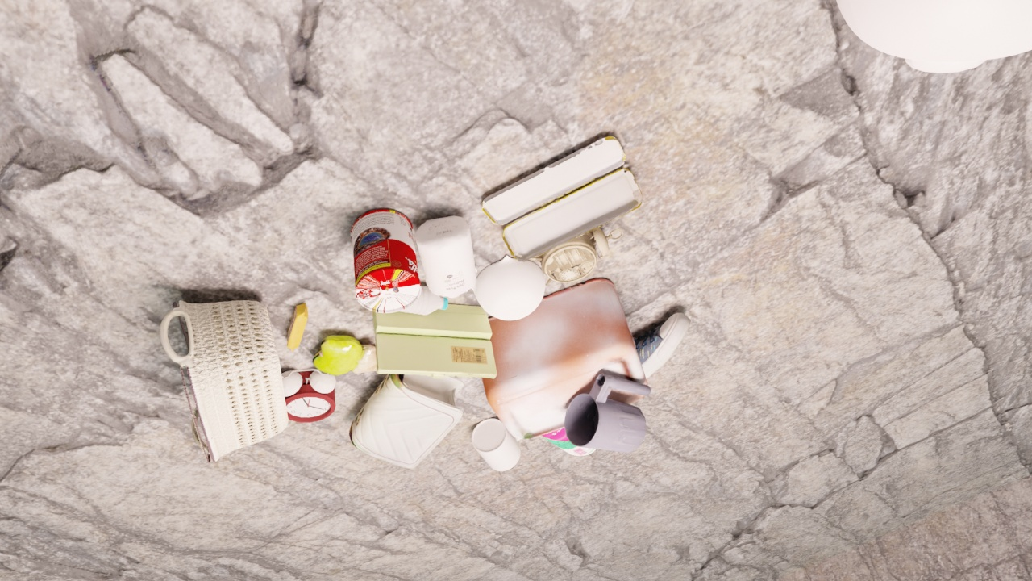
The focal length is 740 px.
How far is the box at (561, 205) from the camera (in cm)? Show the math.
Edge pixels: (489, 218), (624, 150)
Actual size ≈ 21.2 cm
Apparent size = √((624 − 489)² + (218 − 150)²) = 151 px
Distance = focal length × actual size / apparent size = 740 × 21.2 / 151 = 103.9 cm
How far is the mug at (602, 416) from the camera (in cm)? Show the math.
Edge pixels: (564, 419), (645, 419)
Actual size ≈ 12.8 cm
Apparent size = 645 − 564 = 81 px
Distance = focal length × actual size / apparent size = 740 × 12.8 / 81 = 116.9 cm
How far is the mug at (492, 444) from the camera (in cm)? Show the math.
Edge pixels: (478, 423), (513, 467)
Actual size ≈ 11.3 cm
Apparent size = √((513 − 478)² + (467 − 423)²) = 56 px
Distance = focal length × actual size / apparent size = 740 × 11.3 / 56 = 149.3 cm
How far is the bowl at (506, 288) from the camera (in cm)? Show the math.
Edge pixels: (474, 288), (545, 288)
Actual size ≈ 11.1 cm
Apparent size = 545 − 474 = 71 px
Distance = focal length × actual size / apparent size = 740 × 11.1 / 71 = 115.7 cm
